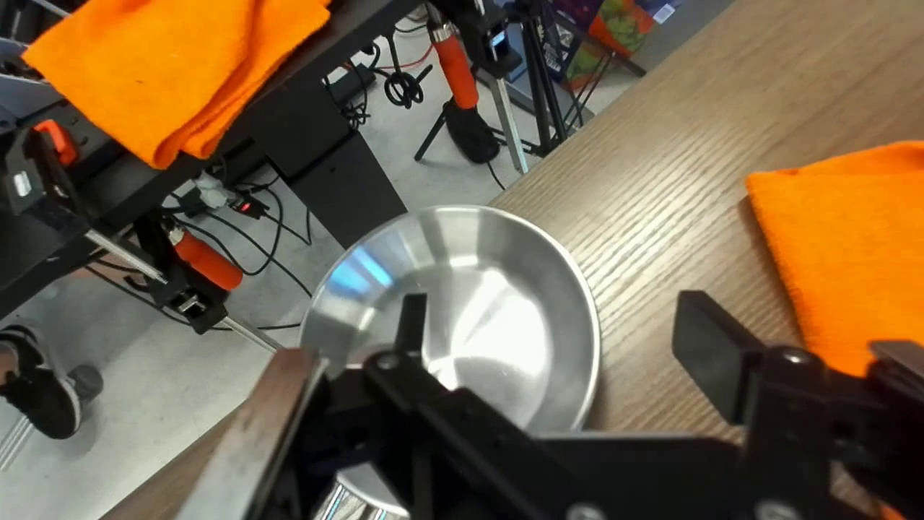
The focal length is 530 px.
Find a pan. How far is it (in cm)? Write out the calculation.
Location: (509, 347)
Opposite edges: (332, 268), (599, 346)
Apparent span = √((599 − 332)² + (346 − 268)²) = 278 px
Physical span ≈ 13.5 cm
Depth = focal length × physical span ÷ apparent span = 530 × 13.5 ÷ 278 = 25.7 cm
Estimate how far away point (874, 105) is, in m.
0.267
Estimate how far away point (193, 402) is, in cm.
117.2
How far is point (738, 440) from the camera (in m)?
0.217
